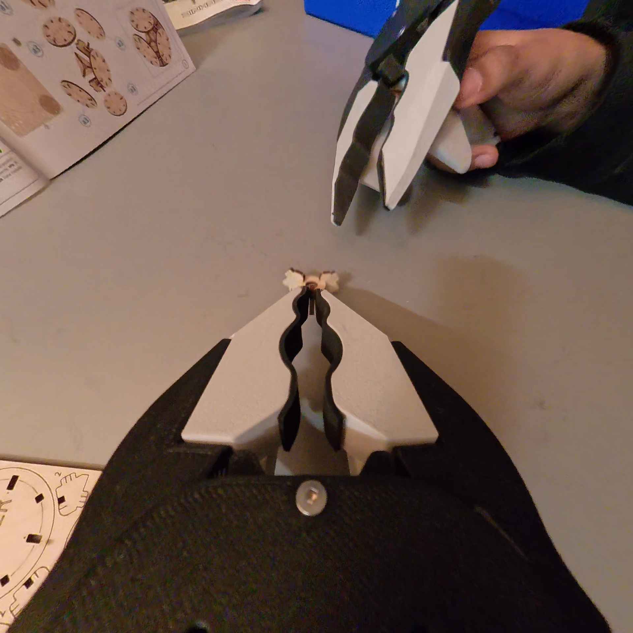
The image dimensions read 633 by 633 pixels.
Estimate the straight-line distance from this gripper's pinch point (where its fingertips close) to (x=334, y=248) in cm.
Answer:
6.0

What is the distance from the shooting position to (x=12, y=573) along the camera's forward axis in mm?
117

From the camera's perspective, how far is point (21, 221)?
0.190m

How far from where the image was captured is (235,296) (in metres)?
0.178

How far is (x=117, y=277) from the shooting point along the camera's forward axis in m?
0.178

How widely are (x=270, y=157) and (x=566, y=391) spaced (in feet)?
0.910

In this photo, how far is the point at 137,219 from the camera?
0.647 ft

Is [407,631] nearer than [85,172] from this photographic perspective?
Yes

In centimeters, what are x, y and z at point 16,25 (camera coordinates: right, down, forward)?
(-19.4, -18.8, 17.1)

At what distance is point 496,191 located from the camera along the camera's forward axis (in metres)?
0.231

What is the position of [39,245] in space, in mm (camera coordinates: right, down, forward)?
(-191, -49, 184)

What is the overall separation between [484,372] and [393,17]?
24.1 centimetres

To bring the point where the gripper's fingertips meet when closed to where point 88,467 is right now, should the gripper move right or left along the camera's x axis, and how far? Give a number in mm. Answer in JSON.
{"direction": "left", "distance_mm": 117}

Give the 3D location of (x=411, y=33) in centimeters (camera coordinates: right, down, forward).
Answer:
(5.5, -16.4, 15.3)

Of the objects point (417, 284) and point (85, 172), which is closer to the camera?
point (417, 284)

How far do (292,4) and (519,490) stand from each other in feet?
1.691

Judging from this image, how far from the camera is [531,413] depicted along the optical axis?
0.525ft

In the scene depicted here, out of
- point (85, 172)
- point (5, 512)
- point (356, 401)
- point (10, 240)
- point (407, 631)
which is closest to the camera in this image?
point (407, 631)

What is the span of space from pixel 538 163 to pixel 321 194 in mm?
187

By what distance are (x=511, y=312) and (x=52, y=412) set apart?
0.947 ft

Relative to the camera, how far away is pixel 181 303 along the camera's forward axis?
0.174 meters

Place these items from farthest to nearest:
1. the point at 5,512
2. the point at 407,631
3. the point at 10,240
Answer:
the point at 10,240
the point at 5,512
the point at 407,631

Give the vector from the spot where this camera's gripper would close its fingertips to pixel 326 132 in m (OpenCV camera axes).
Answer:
(0.009, -0.157, 0.094)

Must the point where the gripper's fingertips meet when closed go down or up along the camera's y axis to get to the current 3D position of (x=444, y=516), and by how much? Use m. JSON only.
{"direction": "down", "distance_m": 0.050}

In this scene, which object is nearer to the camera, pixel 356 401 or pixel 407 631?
pixel 407 631

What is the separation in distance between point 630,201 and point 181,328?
1.282ft

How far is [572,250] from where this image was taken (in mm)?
210
